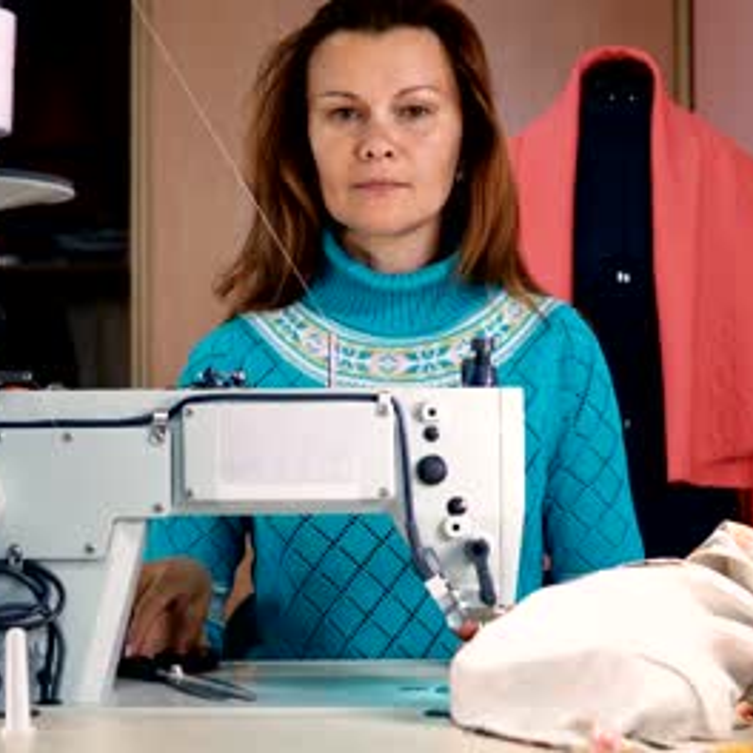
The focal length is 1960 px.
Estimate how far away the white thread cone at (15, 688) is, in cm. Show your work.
Edge pixels: (17, 627), (17, 737)
Actual size ≈ 8.5 cm
Size in pixels = 737 - 627 = 110 px
Distance from the camera = focal length × actual size / size in pixels = 1960 × 8.5 / 110 = 151.5 cm
